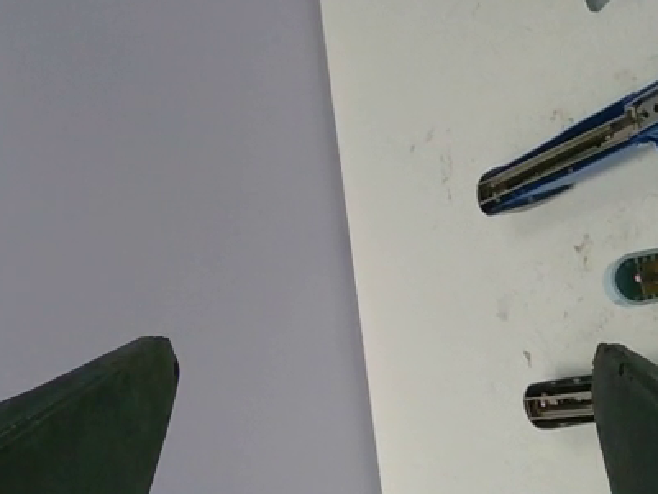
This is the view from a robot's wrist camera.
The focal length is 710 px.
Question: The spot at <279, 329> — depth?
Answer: approx. 70.4cm

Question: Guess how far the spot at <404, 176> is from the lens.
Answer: approx. 60.3cm

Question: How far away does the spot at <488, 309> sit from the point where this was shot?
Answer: approx. 50.2cm

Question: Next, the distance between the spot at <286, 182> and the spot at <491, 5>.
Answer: approx. 30.9cm

